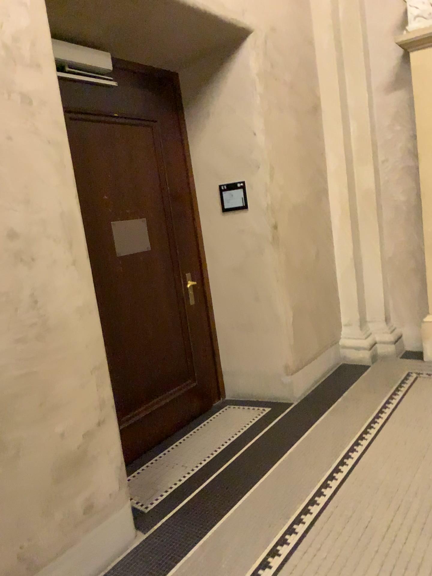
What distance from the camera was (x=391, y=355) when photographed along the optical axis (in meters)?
4.38

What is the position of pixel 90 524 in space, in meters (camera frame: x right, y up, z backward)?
(-0.55, -1.04, -2.09)

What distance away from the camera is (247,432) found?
10.6ft

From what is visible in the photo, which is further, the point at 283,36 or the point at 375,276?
the point at 375,276

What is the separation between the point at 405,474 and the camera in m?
2.52

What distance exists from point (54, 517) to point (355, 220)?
3.40m

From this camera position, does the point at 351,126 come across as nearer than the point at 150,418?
No

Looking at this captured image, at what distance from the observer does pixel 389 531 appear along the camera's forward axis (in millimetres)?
2123

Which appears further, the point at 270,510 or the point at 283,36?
the point at 283,36

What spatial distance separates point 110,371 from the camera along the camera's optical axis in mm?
2920

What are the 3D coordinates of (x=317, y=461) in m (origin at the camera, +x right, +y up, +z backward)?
(0.58, -1.01, -2.76)

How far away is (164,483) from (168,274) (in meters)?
1.39

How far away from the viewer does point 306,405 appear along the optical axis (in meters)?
3.58

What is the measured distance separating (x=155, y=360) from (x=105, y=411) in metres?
1.11

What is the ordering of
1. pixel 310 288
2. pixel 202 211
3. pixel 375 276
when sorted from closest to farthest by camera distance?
pixel 202 211, pixel 310 288, pixel 375 276

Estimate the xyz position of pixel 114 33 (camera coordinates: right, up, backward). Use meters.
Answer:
(-0.59, 1.45, -2.76)

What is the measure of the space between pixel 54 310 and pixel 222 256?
74.0 inches

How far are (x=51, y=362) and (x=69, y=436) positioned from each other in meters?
0.33

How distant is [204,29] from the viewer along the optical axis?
3.06 metres

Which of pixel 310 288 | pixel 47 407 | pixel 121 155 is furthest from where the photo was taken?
pixel 310 288

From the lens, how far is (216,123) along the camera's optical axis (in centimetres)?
349

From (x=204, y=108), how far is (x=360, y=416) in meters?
2.45

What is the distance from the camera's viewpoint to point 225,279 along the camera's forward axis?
370cm
